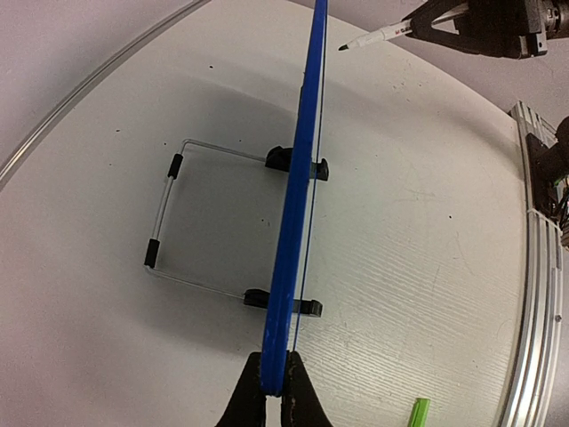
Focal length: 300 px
Q: Am I, at my fingertips, closer than 10 centimeters to the marker near (386,33)? True or false?
A: False.
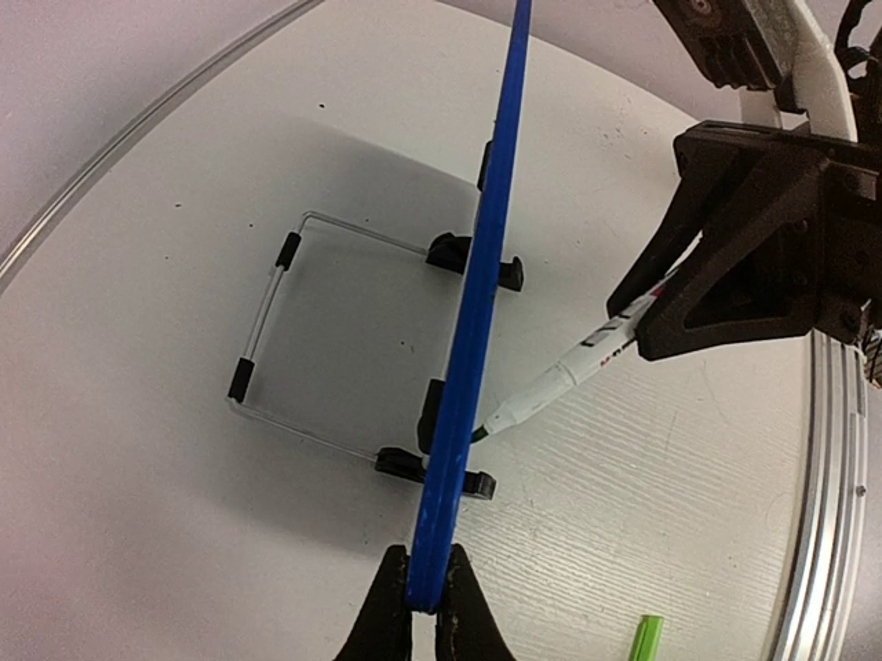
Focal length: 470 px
Q: Am I, at my fingertips, closer than 4.7 centimeters to the marker near (608,343)? True or false?
A: False.
